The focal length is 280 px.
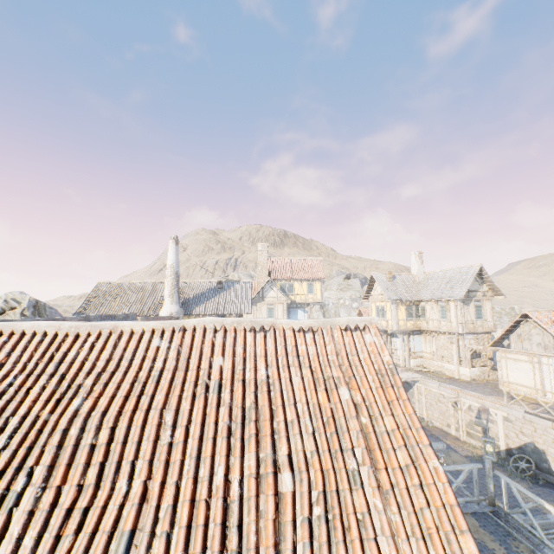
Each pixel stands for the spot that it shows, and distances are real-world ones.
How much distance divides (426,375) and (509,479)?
62.5 feet

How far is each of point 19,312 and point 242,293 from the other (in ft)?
48.5

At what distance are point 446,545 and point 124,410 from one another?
4298 millimetres

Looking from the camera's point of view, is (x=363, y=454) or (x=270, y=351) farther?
(x=270, y=351)

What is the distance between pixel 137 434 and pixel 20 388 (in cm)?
208

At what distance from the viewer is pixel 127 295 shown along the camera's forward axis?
23.4 meters

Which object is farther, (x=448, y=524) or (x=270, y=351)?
(x=270, y=351)

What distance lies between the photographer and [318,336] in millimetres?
5289

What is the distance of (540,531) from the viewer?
7328 mm

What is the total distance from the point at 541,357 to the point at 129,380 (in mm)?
24814

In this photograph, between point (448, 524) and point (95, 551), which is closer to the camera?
point (95, 551)

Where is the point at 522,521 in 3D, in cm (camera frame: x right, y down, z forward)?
(694, 691, 783)

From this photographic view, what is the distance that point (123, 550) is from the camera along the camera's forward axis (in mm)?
2842

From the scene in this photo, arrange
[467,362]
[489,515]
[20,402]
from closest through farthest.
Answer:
[20,402], [489,515], [467,362]

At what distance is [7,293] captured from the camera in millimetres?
17891

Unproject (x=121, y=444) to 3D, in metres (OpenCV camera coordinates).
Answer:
(-2.02, 2.18, 3.61)

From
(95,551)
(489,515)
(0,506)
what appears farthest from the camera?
(489,515)

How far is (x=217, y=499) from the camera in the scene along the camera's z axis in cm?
323

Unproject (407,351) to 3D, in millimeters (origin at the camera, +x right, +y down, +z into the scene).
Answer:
(13264, 7624, 28203)

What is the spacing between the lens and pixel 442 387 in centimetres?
2175

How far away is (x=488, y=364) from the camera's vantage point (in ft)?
80.4

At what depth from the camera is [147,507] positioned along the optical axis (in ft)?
10.4

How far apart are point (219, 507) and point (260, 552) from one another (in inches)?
23.9
